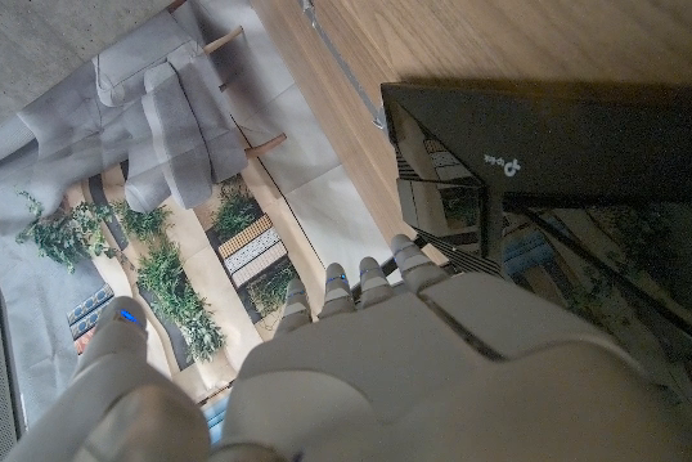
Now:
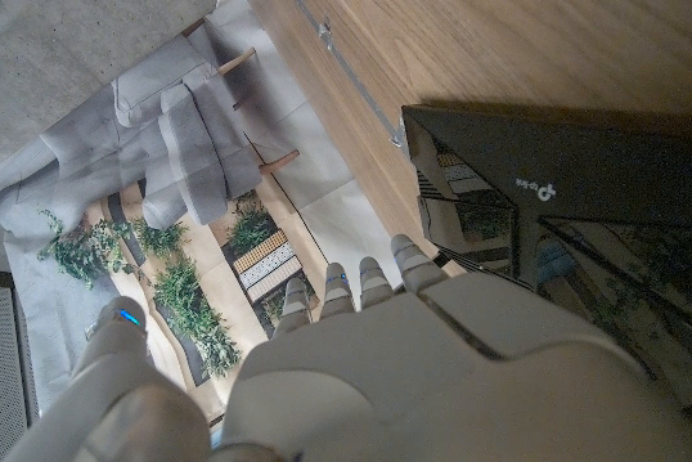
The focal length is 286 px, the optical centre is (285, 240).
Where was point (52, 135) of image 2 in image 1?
[30, 114]
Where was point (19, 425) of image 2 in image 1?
[4, 411]
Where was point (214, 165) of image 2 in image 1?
[199, 148]
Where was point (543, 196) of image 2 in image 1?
[509, 171]
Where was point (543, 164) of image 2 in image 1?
[509, 138]
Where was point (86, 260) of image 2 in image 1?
[67, 243]
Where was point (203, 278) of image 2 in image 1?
[187, 263]
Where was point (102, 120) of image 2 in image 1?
[83, 99]
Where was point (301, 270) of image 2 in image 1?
[286, 256]
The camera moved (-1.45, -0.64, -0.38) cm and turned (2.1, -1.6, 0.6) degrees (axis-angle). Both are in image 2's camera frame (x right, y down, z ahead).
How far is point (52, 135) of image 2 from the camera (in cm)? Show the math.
Same point in image 1: (30, 114)
Lens distortion: small, but non-square pixels can throw off triangulation
Depth by eye ≈ 87.0 cm
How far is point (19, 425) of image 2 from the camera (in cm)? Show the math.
Same point in image 1: (4, 411)
Lens distortion: small, but non-square pixels can throw off triangulation
Depth by eye ≈ 117.9 cm
